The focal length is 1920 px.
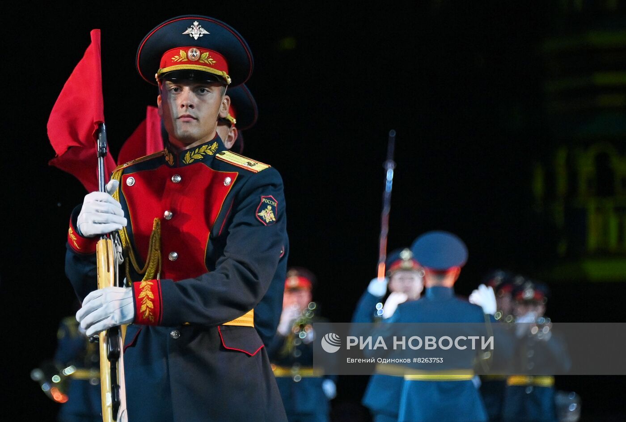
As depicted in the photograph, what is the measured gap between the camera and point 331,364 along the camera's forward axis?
764 inches

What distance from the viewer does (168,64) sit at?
16.7ft

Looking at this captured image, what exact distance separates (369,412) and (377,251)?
2.16m

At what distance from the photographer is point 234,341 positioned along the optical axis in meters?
4.78

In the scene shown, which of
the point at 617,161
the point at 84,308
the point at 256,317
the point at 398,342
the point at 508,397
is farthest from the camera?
the point at 617,161

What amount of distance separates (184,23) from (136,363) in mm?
967

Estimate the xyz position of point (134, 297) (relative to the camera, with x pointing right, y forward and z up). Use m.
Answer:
(-0.41, 4.37, -0.20)

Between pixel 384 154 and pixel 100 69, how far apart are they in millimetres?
18063

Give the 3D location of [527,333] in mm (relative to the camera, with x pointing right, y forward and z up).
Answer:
(2106, 18828, -1199)

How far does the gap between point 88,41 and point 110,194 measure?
31.2 ft

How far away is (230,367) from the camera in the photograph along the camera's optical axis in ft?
15.5

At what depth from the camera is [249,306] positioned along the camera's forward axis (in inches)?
183

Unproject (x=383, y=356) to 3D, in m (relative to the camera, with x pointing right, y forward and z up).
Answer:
(0.49, 13.17, -1.00)

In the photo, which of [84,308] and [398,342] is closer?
[84,308]

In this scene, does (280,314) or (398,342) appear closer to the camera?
(280,314)

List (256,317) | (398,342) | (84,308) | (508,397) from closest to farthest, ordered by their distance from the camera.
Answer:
1. (84,308)
2. (256,317)
3. (398,342)
4. (508,397)

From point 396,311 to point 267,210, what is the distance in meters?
6.99

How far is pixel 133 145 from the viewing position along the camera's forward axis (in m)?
6.69

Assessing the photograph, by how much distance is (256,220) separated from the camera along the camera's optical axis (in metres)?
4.81

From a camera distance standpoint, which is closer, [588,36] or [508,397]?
[508,397]

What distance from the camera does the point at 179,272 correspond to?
4.86 m

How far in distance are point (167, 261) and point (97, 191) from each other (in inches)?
9.9

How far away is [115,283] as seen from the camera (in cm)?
466
